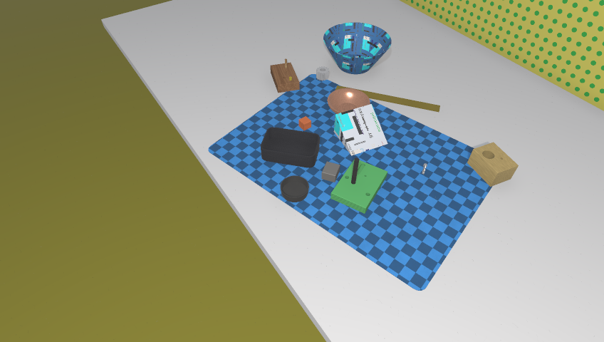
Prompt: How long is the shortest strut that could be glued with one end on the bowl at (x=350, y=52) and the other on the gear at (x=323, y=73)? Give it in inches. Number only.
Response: 1.2

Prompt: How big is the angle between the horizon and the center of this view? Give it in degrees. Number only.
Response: 48

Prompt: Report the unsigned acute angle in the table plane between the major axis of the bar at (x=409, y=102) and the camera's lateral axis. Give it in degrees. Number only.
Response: 18

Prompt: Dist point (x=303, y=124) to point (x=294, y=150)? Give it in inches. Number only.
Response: 3.0

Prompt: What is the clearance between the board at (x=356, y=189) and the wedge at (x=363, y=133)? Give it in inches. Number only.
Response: 1.0

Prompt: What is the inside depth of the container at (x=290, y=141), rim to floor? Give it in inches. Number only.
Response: 1.2

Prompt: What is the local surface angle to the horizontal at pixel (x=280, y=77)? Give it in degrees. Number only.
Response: 0

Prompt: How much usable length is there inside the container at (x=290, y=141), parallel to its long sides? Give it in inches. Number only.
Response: 4.6

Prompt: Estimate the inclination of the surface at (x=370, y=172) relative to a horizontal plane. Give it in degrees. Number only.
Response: 0

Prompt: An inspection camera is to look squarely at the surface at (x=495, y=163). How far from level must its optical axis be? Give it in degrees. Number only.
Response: 89

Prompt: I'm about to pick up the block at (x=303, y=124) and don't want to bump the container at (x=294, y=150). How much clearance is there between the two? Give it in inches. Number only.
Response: 1.5

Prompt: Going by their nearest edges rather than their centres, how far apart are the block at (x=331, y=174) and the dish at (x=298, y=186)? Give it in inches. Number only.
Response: 1.5

